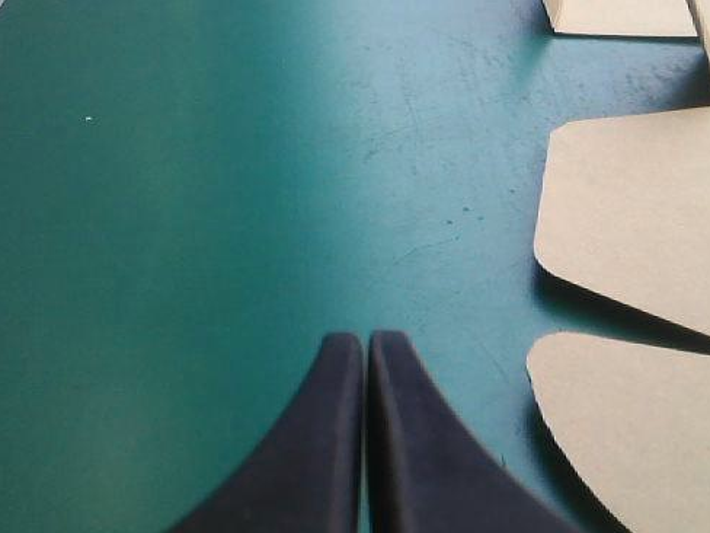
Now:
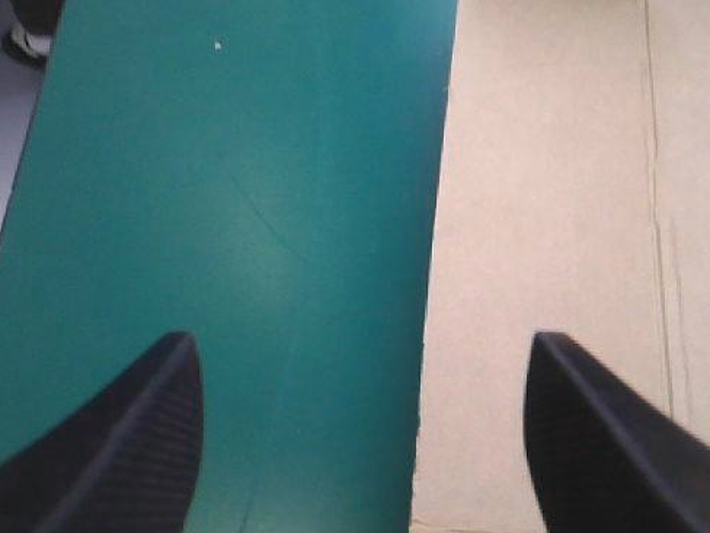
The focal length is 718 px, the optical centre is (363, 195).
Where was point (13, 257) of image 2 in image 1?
out of view
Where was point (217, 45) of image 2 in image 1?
[88, 118]
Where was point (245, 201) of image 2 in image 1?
[89, 231]
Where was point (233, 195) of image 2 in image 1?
[78, 227]
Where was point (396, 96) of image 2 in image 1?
[244, 156]
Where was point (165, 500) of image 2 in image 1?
on the gripper
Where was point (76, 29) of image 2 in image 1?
out of view
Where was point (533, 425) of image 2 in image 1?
on the gripper
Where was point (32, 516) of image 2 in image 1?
on the gripper
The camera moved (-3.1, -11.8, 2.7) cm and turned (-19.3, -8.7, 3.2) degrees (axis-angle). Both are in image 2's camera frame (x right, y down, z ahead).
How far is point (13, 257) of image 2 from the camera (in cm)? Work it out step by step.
In image 1: out of view, so can't triangulate
Estimated depth ≈ 41.5 cm
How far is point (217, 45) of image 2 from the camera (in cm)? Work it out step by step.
In image 1: (88, 118)
Lens distortion: small
With the camera's turn undone = (88, 118) rotated by (19.3, 8.7, -3.2) degrees = (177, -122)
Disparity in y = -122 − 45 = -167 px
Pixels from centre = -122 − 195 = -317 px
Depth = (focal length × move down − pixels from centre × move ahead) ÷ disparity = (718 × (-11.8) − (-317) × 2.7) ÷ (-167) = (-8472.4 − (-855.9)) ÷ (-167) = -7616.5 ÷ (-167) = 45.6 cm
